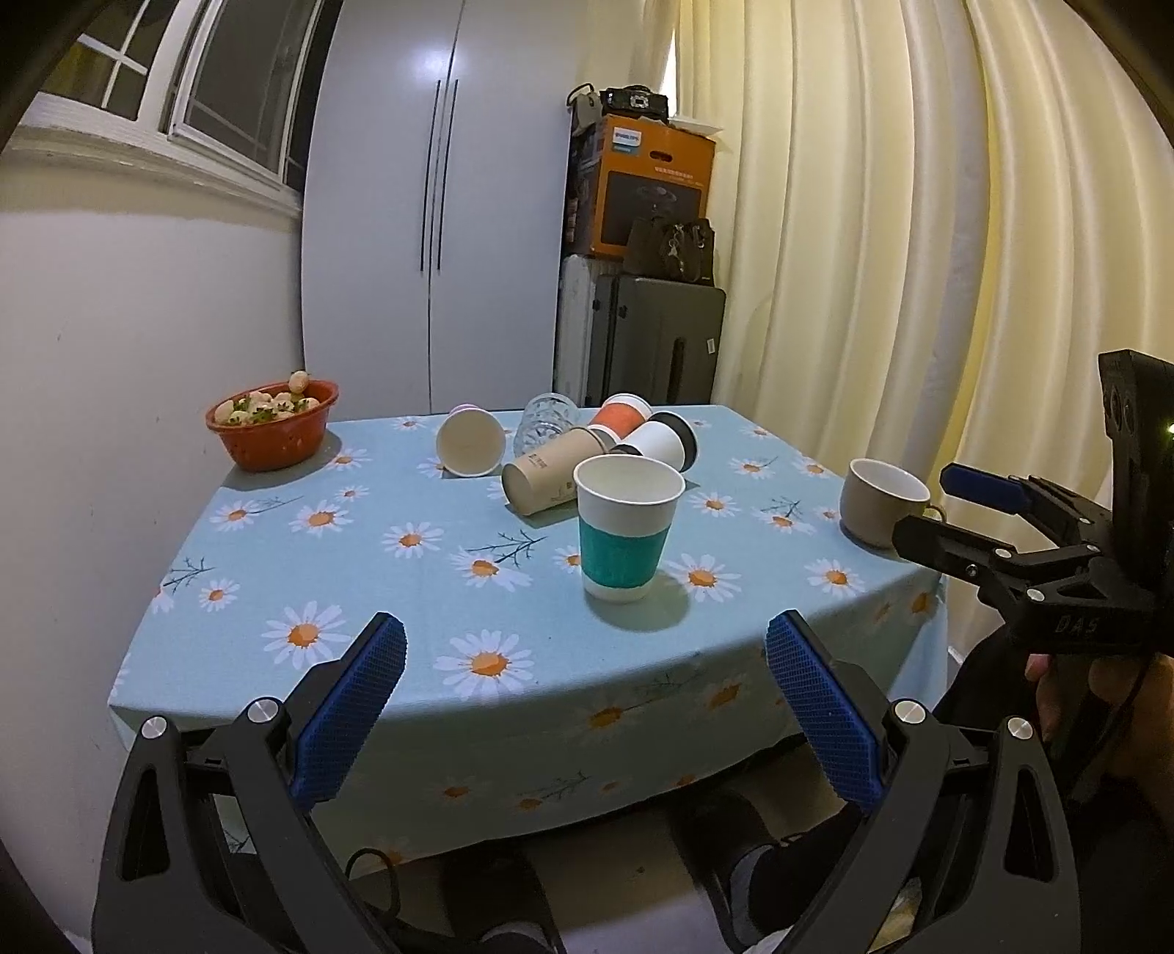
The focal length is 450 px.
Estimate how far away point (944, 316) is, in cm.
66.0
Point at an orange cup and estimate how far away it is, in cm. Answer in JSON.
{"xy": [624, 413], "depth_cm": 52.6}
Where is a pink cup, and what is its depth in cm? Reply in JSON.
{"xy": [472, 442], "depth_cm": 46.9}
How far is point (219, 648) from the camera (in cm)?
22.1
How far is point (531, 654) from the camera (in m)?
0.27
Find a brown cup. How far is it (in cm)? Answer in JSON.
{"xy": [544, 481], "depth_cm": 39.8}
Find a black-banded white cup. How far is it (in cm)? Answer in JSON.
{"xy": [657, 445], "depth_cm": 45.9}
